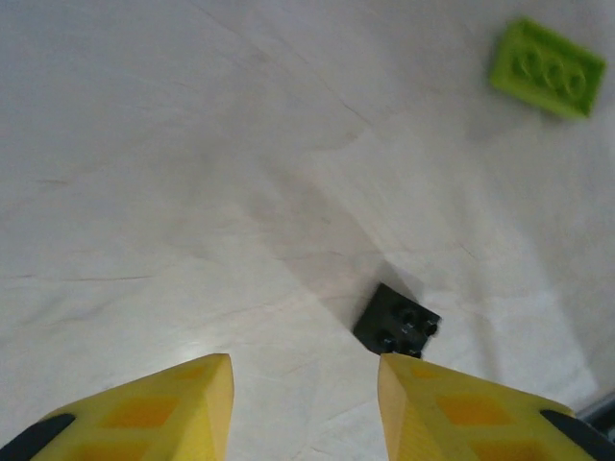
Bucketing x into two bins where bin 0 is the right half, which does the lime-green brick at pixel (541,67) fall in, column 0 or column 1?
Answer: column 0
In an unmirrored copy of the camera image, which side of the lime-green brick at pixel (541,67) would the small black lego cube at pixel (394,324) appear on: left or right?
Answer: left
